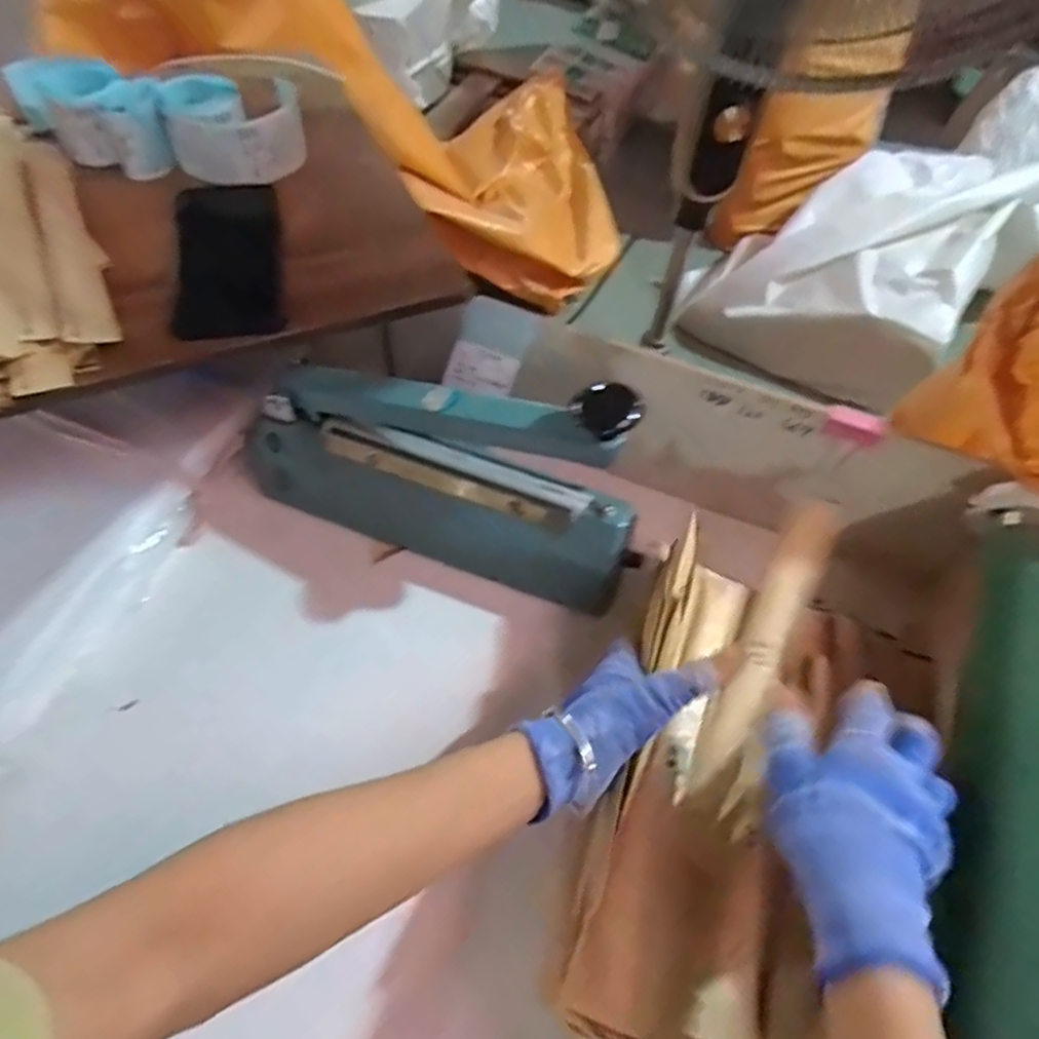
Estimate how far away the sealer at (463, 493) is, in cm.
54.4
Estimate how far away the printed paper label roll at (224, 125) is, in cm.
60.2
